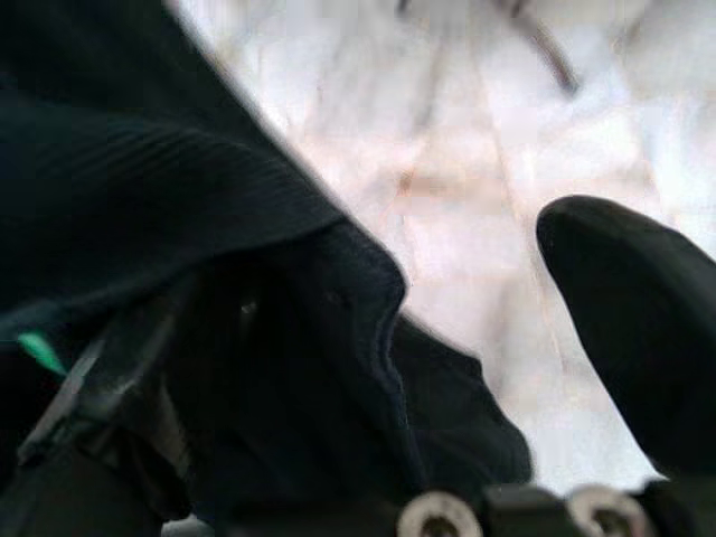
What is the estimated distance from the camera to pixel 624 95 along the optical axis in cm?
83.1

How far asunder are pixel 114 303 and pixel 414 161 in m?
0.884

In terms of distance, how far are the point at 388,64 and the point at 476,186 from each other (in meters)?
0.377

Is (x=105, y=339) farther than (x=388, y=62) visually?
No

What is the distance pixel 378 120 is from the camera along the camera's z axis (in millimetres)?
984

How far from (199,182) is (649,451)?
8.3 cm

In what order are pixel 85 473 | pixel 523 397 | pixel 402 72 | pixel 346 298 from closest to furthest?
pixel 85 473 → pixel 346 298 → pixel 523 397 → pixel 402 72

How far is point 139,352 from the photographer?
0.215 feet

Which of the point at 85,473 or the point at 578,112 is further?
the point at 578,112

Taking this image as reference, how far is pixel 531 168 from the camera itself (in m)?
0.831

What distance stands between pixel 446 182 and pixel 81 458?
860 millimetres

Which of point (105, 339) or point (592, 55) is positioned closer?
point (105, 339)

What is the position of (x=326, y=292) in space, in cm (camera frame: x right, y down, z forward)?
(-0.7, 0.5, 8.6)

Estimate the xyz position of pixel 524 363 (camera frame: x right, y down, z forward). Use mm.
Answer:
(277, 167, 764)

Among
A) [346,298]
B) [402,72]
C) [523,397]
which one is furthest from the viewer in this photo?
[402,72]

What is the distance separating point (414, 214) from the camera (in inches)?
34.60

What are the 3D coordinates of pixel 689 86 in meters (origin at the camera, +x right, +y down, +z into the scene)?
(0.603, -0.326, 0.823)

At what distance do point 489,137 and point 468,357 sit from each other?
2.607ft

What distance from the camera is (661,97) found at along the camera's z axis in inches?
32.18

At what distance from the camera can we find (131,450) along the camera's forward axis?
65mm

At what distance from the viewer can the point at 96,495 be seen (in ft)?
0.199

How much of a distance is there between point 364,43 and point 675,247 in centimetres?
105.0

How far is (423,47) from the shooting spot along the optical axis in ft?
3.320
